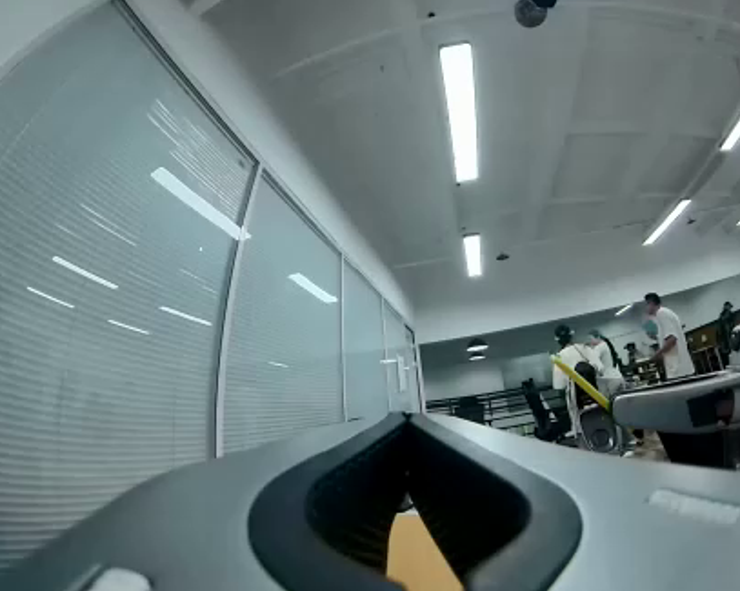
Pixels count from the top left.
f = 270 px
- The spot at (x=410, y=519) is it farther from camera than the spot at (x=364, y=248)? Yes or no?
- no
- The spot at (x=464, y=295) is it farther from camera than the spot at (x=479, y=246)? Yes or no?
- yes
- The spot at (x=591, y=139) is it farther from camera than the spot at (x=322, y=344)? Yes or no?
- yes
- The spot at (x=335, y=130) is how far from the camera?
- Relative to the camera, the spot at (x=335, y=130) sits at a depth of 2.45 m.
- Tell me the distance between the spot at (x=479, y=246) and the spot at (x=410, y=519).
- In the real scene, the spot at (x=479, y=246) and the spot at (x=410, y=519) are separated by 2.98 m, point to point.
